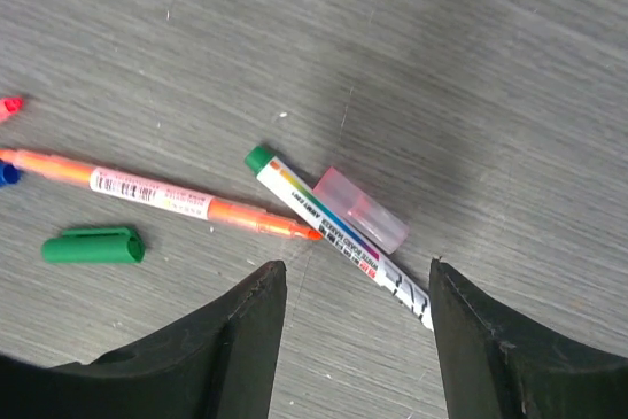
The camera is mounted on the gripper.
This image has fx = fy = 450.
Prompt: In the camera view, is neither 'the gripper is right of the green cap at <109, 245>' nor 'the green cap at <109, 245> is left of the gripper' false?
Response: Yes

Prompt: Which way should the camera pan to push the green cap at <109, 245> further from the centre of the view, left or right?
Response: Right

